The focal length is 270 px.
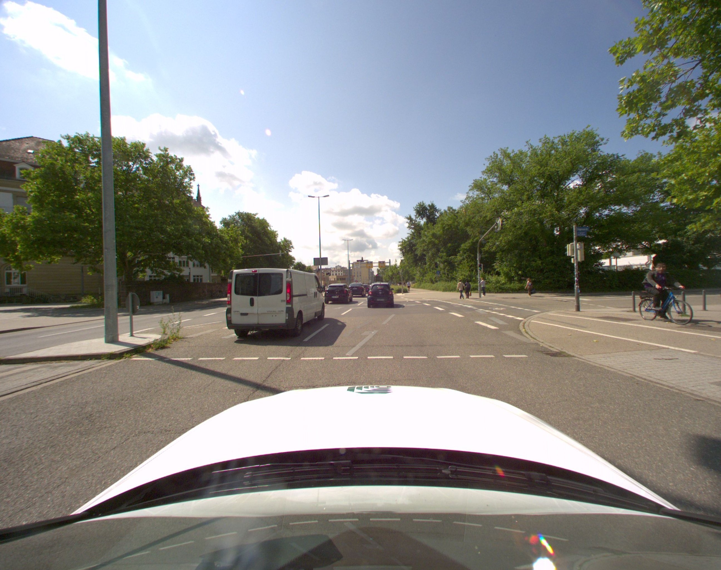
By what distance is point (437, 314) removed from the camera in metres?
12.3

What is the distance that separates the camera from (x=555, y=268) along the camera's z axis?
27.4 m

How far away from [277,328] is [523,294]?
26746 millimetres

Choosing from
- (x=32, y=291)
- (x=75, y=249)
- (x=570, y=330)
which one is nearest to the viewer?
(x=570, y=330)

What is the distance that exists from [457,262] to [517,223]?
1140cm

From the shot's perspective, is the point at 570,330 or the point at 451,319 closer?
the point at 570,330

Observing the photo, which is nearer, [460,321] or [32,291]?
[460,321]

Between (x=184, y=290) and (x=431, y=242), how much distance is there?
109ft

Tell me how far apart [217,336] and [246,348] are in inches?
80.2

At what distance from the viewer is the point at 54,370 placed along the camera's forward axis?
4.82m

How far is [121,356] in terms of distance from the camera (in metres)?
5.61

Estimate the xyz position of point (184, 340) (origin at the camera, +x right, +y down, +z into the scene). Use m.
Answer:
(-4.93, 1.53, 7.33)

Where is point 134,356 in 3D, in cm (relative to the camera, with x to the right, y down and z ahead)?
(-491, 154, 573)

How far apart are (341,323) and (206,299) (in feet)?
109

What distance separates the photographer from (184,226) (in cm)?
2681

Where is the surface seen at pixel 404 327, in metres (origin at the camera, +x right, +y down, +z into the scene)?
(1.29, 1.44, 8.93)

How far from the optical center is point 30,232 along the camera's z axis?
19601 mm

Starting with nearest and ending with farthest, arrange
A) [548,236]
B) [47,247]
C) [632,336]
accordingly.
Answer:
[632,336] < [47,247] < [548,236]

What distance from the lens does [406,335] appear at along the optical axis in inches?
301

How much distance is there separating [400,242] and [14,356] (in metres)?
58.6

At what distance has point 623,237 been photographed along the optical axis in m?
27.4

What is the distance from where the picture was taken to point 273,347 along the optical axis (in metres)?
6.46
